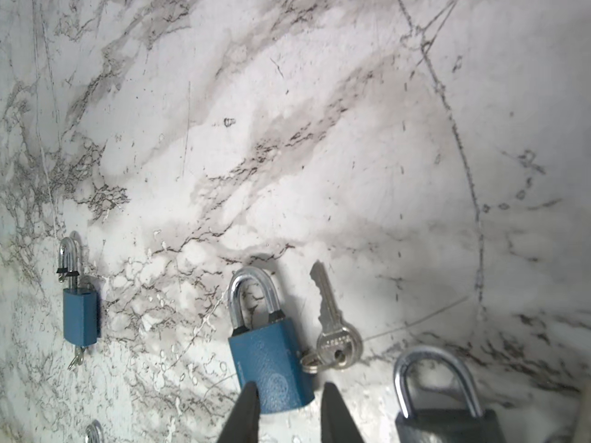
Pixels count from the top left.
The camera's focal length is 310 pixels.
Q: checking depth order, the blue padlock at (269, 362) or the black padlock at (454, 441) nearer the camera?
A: The black padlock is nearer the lens.
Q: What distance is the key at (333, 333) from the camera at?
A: Estimated at 12.9 cm.
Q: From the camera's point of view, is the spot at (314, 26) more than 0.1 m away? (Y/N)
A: Y.
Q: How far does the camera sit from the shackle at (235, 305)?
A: Depth: 15.3 cm.
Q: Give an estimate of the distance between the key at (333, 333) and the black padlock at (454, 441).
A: Roughly 5.2 cm.
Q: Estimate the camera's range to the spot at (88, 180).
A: 26.6 cm or so.
